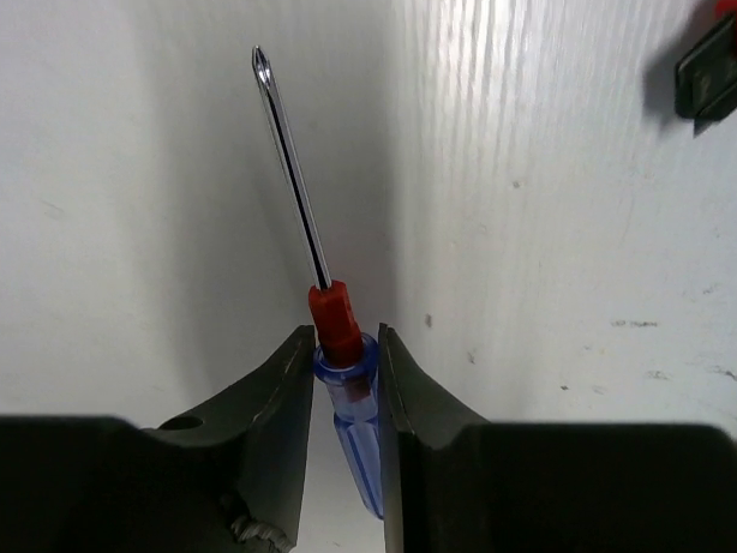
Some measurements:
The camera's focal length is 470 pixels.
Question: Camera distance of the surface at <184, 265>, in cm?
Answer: It's 15.5 cm away.

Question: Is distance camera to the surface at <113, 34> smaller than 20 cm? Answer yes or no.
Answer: yes

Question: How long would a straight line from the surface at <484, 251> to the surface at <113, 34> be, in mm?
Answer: It comes to 123 mm.

